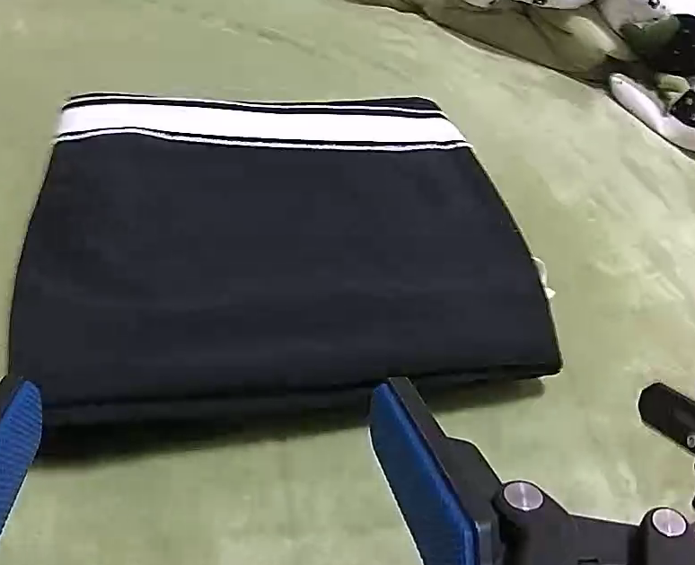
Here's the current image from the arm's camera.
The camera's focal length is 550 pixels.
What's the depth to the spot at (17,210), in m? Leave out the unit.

0.34

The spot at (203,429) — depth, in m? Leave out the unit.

0.28

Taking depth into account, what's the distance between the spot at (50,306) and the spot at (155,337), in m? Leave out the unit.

0.06

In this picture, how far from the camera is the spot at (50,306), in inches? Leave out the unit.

10

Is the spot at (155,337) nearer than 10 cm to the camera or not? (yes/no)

No.

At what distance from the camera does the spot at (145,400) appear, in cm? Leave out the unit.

24

